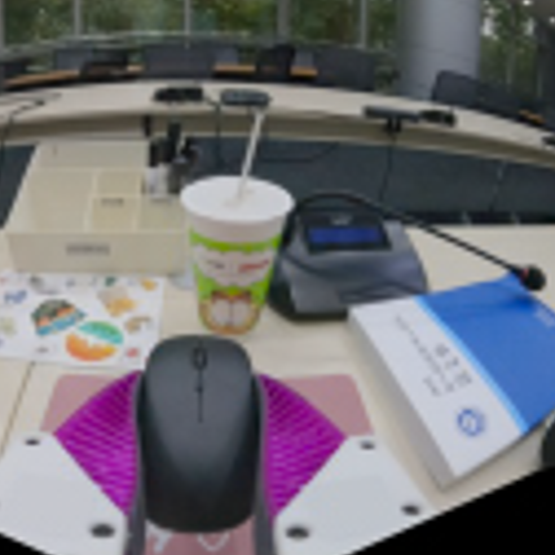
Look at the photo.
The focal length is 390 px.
I want to know how far the flat printed card at pixel <50, 319> is from the camera. I need it in centimetres. Leave out the unit. 34.4
Tell which is farther away: the spot at pixel <521, 319> or the white paper cup at pixel <235, 248>. spot at pixel <521, 319>
Which is at a greater distance from the camera, the spot at pixel <358, 165> or the blue-and-white booklet at pixel <477, 358>? spot at pixel <358, 165>
